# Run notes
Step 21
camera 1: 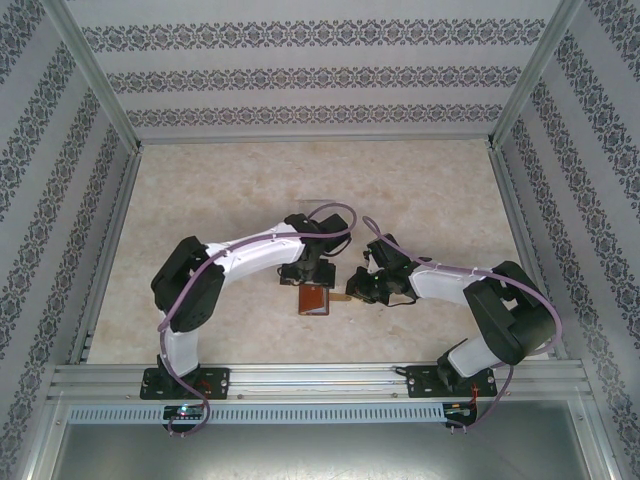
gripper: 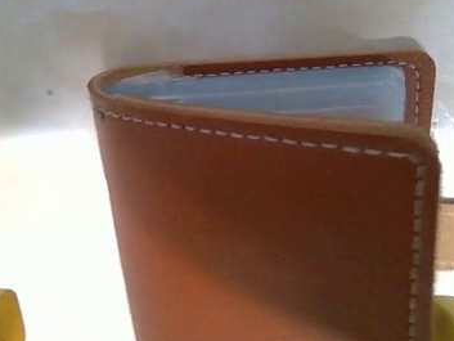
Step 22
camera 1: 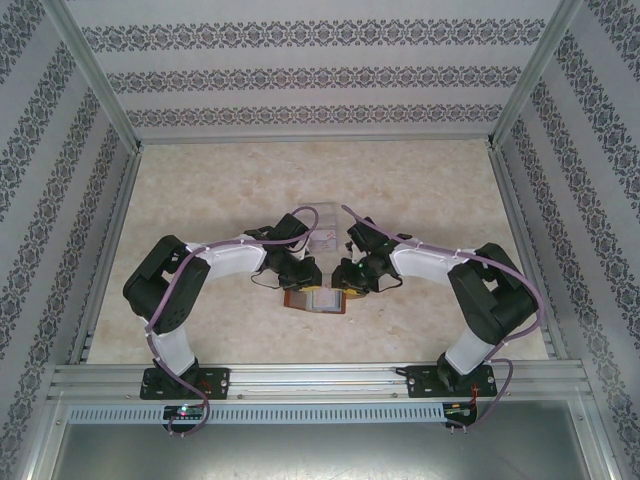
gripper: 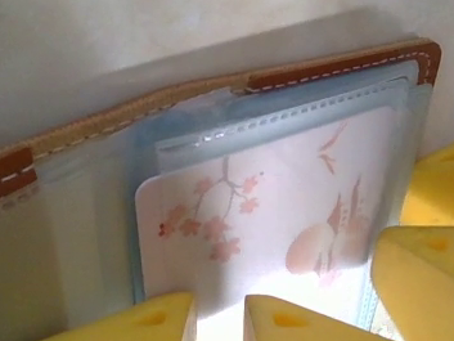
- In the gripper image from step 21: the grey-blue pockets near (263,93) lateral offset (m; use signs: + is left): -0.01
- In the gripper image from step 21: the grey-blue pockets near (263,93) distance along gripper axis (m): 0.04
